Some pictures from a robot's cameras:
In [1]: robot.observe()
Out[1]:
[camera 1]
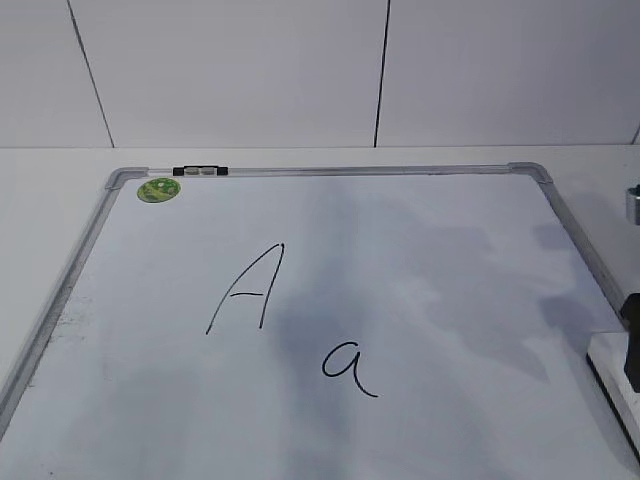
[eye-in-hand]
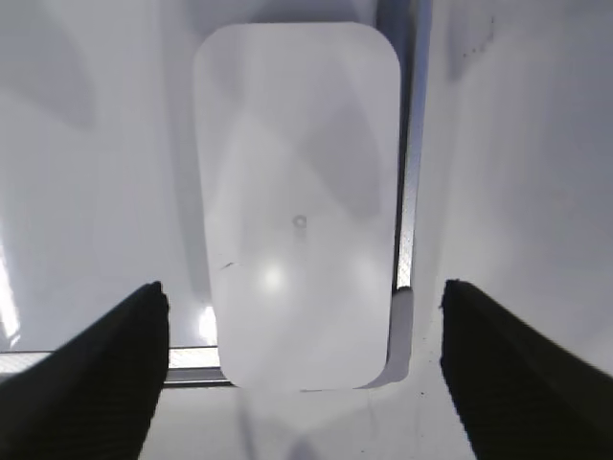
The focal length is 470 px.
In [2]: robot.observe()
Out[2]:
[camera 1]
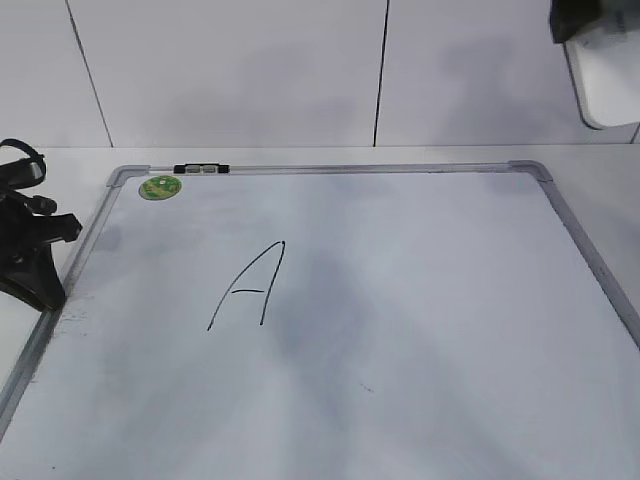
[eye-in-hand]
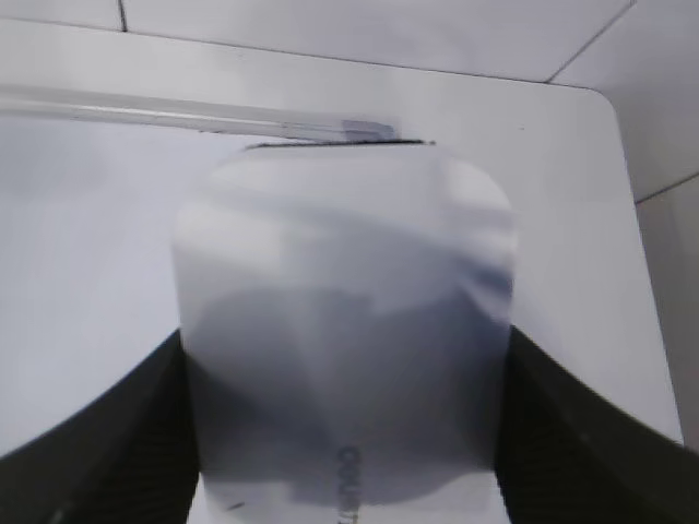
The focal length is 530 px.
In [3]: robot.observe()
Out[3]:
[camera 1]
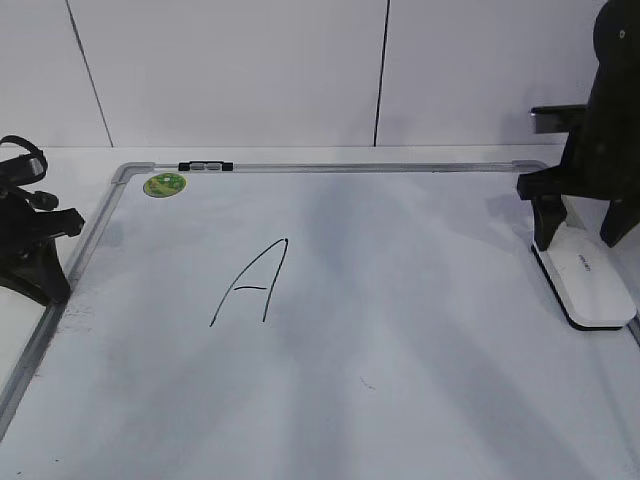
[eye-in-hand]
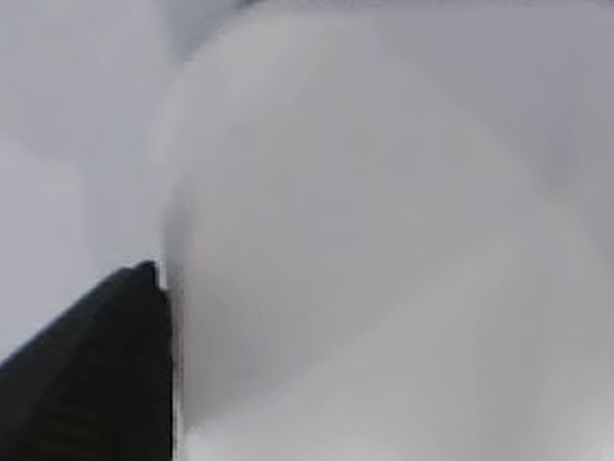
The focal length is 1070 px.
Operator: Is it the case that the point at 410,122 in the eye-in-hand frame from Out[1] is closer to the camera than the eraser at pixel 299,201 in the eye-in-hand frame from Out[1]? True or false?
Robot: false
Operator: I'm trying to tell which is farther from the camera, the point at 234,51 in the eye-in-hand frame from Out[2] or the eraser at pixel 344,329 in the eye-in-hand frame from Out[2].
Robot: the point at 234,51 in the eye-in-hand frame from Out[2]
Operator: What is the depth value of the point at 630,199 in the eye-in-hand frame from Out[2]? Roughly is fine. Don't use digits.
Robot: twenty inches
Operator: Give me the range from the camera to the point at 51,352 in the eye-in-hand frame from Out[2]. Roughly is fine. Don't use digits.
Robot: fourteen inches
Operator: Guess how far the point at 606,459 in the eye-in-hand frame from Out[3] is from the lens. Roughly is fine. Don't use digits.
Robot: five inches
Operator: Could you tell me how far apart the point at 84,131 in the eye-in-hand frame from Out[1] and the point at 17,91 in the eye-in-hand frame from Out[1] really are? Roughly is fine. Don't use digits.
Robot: one inch
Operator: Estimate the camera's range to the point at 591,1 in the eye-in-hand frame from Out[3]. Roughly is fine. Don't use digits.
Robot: five inches
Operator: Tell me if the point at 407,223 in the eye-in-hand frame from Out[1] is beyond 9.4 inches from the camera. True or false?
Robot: false
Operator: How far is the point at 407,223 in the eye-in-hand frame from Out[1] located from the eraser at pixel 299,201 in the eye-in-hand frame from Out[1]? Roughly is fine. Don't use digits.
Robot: two inches
